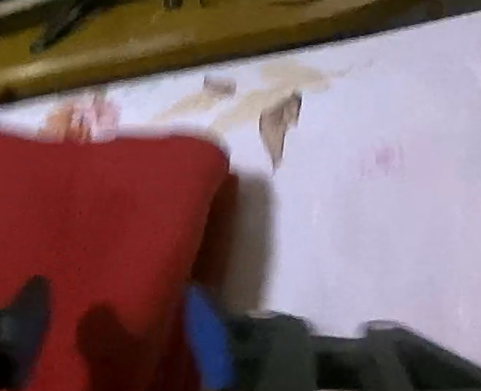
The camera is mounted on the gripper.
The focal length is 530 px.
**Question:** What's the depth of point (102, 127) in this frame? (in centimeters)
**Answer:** 36.8

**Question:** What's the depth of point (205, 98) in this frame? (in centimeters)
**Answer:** 37.0

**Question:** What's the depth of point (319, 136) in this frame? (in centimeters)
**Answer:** 30.8

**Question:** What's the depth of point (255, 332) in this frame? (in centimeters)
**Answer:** 10.4

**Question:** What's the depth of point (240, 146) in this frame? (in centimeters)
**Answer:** 31.6

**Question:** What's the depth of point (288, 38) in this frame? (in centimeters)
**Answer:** 66.0

